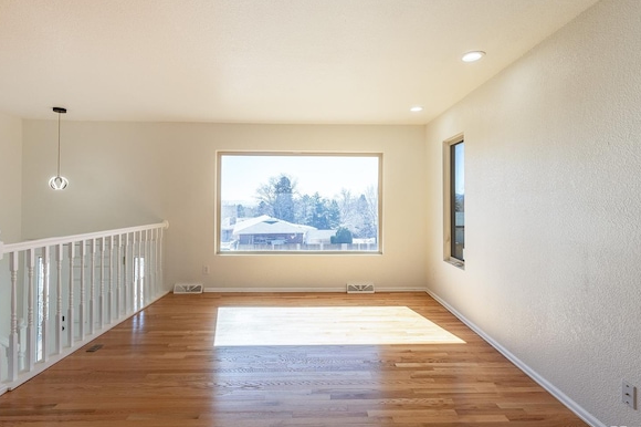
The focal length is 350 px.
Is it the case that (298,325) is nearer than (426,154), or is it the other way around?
(298,325)

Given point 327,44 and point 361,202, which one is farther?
point 361,202

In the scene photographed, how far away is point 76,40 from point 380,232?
155 inches

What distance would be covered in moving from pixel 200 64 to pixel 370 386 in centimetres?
270

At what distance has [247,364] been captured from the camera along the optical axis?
2664 millimetres

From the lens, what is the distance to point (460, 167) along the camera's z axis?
4.02 m

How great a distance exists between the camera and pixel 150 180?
4820 millimetres

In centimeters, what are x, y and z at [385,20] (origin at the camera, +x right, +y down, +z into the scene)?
(39, -117, 208)

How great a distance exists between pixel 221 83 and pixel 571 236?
118 inches

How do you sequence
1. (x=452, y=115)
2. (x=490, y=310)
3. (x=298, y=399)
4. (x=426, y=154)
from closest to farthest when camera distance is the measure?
(x=298, y=399), (x=490, y=310), (x=452, y=115), (x=426, y=154)

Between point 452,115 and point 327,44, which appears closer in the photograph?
point 327,44

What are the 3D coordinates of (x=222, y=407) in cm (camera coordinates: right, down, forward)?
(-57, 114, 211)

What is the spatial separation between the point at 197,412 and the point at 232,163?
3.50 meters

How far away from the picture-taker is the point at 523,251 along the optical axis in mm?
2596

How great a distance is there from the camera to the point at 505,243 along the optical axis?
2847mm

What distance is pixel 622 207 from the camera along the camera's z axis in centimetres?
172

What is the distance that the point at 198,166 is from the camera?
4848 millimetres

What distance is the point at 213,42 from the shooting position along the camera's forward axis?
94.5 inches

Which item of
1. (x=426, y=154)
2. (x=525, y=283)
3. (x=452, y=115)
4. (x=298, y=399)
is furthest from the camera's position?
(x=426, y=154)

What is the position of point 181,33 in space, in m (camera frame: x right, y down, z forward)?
(-0.91, -1.18, 2.29)

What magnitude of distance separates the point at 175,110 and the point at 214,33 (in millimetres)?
2159

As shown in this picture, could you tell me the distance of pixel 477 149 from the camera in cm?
330

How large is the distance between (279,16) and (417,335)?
111 inches
